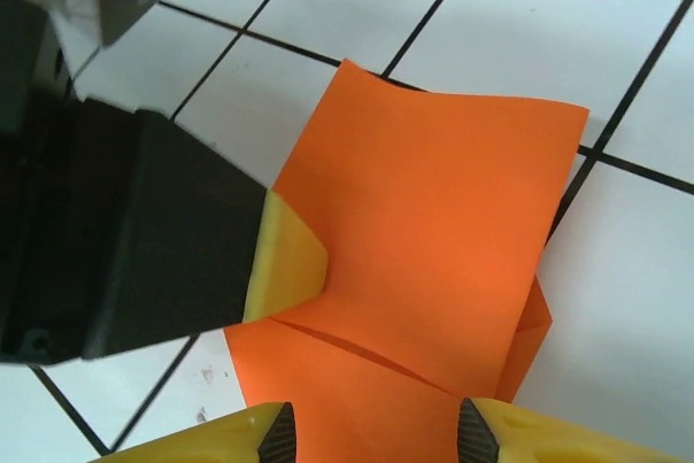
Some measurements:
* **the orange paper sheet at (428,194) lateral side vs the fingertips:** Right.
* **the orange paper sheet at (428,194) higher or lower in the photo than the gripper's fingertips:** Higher.
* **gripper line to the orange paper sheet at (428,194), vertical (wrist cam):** 0.02 metres up.
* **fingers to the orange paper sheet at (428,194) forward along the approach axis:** 0.08 metres.
